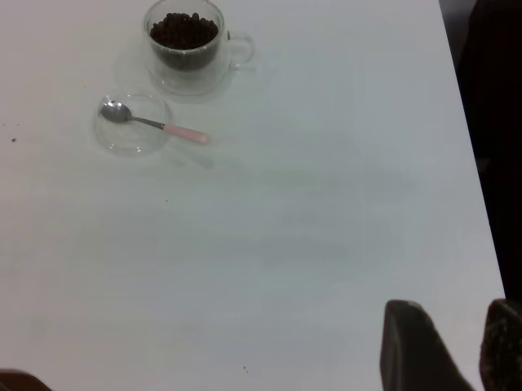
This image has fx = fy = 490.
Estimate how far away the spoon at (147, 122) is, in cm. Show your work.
Real span ≈ 12.7 cm
Opposite edges: (101, 107), (207, 142)
Span in the image = √((207 - 101)² + (142 - 107)²) = 112 px
Distance from the camera = focal length · real span / span in the image = 490 · 12.7 / 112 = 55.6 cm
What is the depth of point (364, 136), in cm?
56.5
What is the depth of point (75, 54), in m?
0.600
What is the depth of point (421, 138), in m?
0.568
